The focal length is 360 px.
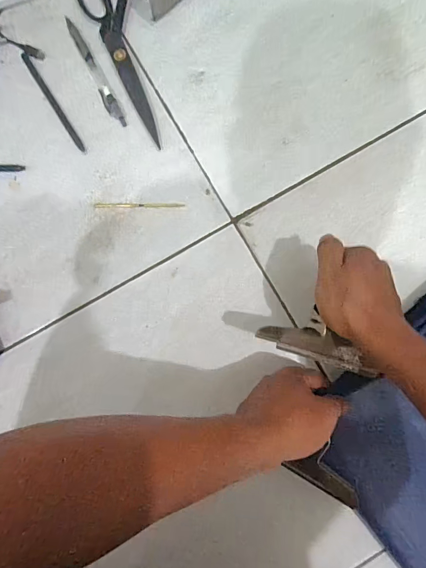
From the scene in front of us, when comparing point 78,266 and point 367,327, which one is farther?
point 78,266

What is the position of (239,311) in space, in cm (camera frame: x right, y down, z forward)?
(3.0, 3.2, 40.7)

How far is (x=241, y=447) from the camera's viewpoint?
283 millimetres

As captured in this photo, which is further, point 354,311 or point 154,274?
point 154,274

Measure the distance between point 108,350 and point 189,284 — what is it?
0.114 metres

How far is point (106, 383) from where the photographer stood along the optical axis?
37.7 centimetres

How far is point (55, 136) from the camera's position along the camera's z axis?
0.415 meters

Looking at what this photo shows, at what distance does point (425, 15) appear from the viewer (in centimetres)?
44.0

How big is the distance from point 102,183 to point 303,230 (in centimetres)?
24.2

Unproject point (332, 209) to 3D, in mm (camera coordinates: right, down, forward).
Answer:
(143, -89, 426)

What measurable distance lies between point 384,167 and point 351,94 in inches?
3.82

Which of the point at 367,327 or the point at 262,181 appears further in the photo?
the point at 262,181

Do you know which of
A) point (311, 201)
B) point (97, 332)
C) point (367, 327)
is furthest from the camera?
point (311, 201)

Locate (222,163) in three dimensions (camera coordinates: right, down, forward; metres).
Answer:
(0.011, -0.141, 0.417)

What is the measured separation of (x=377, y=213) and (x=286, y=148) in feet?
0.436

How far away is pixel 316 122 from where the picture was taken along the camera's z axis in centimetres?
42.5

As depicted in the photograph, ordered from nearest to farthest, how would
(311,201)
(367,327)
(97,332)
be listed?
(367,327)
(97,332)
(311,201)

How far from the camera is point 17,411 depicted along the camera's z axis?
1.293 ft

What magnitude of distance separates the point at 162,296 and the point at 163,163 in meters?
0.155

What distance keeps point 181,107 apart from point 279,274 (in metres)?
0.226

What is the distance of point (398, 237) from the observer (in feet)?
1.377

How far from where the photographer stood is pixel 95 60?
41.7cm

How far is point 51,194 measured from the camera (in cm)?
41.4
